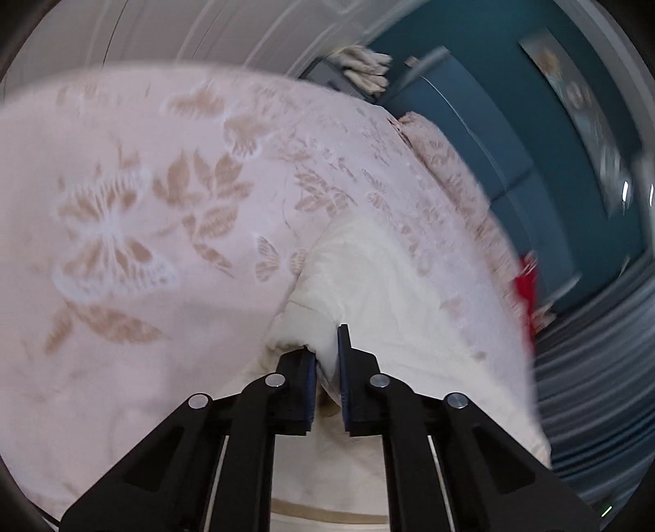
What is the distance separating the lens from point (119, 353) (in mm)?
104

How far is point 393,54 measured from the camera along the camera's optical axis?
1.24 meters

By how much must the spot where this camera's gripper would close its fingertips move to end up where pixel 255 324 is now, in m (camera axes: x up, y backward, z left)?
(-0.010, -0.052, 0.055)

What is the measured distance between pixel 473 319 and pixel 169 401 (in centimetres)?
64.2

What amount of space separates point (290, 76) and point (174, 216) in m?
1.54

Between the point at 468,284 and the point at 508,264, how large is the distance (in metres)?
0.74

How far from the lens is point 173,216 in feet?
0.55

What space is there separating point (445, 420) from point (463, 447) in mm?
15

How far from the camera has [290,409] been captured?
0.227ft

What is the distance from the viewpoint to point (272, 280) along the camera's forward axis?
21.1cm

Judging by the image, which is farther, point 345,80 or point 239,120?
point 345,80

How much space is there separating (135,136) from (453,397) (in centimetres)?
28.8

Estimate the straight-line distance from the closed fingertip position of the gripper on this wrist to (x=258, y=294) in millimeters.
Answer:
87

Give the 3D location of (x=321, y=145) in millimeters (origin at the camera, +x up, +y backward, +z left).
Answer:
(208, -399, 10)

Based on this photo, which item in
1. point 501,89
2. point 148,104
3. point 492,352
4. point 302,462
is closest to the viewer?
point 302,462

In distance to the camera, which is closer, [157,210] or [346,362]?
[346,362]

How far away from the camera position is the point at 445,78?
3.515 feet

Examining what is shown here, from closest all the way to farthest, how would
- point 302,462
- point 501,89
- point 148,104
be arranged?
point 302,462 < point 148,104 < point 501,89

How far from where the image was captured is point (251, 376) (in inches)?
6.12

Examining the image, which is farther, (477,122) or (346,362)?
(477,122)

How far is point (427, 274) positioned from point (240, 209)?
1.194 ft

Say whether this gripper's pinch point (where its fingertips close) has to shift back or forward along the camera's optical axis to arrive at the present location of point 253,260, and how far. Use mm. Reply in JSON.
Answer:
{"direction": "forward", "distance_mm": 76}

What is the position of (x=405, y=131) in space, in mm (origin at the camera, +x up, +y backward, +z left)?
(620, -1005, -360)

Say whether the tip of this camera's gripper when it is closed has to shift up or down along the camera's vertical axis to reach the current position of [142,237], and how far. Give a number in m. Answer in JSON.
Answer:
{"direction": "up", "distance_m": 0.055}

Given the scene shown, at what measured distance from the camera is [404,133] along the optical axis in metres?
1.01

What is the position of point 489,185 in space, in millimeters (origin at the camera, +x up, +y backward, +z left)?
(485, -1237, -977)

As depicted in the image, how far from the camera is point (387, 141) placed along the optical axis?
762 millimetres
